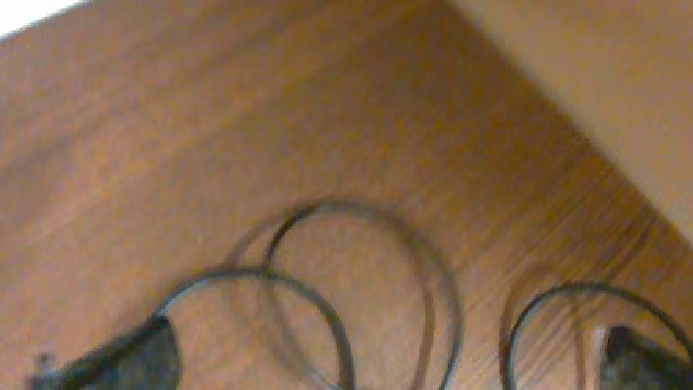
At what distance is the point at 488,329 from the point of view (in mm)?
343

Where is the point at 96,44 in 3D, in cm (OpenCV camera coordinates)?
(-18.1, -11.0, 38.1)

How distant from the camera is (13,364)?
0.307 m

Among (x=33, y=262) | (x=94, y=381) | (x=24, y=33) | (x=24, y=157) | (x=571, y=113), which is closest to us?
(x=94, y=381)

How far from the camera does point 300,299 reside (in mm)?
336

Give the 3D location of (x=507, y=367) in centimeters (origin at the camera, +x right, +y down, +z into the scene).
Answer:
(10.7, 11.4, 33.5)

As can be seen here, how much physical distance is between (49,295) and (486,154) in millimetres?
306

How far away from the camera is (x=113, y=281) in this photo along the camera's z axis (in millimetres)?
328

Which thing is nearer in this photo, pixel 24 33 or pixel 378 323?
pixel 378 323

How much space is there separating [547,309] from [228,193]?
0.236 metres

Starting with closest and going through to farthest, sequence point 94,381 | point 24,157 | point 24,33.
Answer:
point 94,381 < point 24,157 < point 24,33

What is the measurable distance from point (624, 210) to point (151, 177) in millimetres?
353

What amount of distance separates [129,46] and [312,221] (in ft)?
0.624

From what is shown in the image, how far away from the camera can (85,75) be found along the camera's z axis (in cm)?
37.2

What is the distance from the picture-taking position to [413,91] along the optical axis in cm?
40.1

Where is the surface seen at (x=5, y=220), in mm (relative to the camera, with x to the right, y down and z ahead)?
(-208, 15, 333)

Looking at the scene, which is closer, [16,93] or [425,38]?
[16,93]

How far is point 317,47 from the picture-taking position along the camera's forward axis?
0.404 metres

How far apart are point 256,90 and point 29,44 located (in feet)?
0.529

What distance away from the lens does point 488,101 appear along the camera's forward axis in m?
0.407

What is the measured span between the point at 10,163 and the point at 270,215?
0.552 feet

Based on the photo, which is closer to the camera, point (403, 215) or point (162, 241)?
point (162, 241)

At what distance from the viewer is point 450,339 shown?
33.8 centimetres
